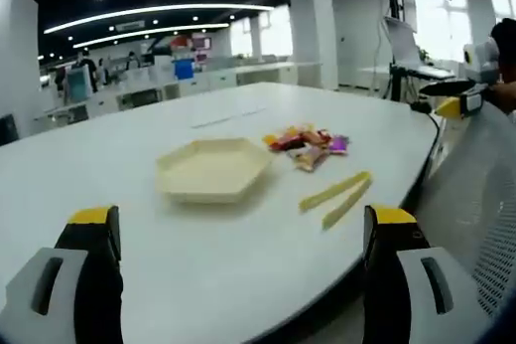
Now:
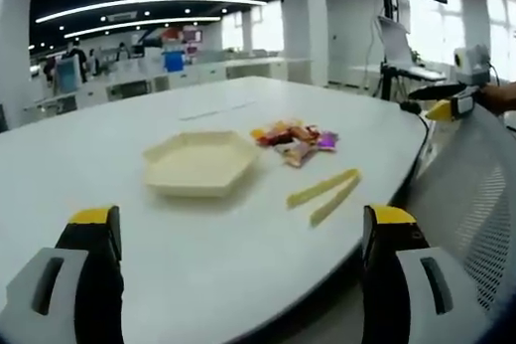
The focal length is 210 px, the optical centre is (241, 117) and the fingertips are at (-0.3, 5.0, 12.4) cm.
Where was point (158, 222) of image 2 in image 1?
[171, 228]
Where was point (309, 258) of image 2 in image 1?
[321, 262]
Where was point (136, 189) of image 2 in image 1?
[148, 196]
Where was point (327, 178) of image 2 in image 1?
[339, 181]
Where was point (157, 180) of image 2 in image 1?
[169, 187]
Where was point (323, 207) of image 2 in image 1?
[336, 211]
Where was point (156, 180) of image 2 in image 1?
[168, 187]
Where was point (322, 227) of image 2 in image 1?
[333, 230]
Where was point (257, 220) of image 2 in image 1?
[270, 225]
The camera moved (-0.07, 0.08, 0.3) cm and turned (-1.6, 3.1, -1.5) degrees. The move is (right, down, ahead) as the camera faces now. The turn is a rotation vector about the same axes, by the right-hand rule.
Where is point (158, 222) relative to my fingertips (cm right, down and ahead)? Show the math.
In image 1: (171, 228)
Lens distortion: too large to triangulate
Depth by eye: about 23.5 cm
Right of the camera: about -10.9 cm
Down from the camera: about 13.7 cm
Offset = (right, down, depth) - fingertips = (-10.9, 13.7, 23.5) - (-0.3, 5.0, 12.4) = (-10.6, 8.7, 11.1) cm
Between the fingers? no
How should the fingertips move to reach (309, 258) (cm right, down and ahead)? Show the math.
In image 1: (321, 262)
Lens distortion: too large to triangulate
Depth by eye: about 17.4 cm
Right of the camera: about 7.1 cm
Down from the camera: about 14.7 cm
Offset = (right, down, depth) - fingertips = (7.1, 14.7, 17.4) - (-0.3, 5.0, 12.4) = (7.4, 9.7, 5.0) cm
Between the fingers? no
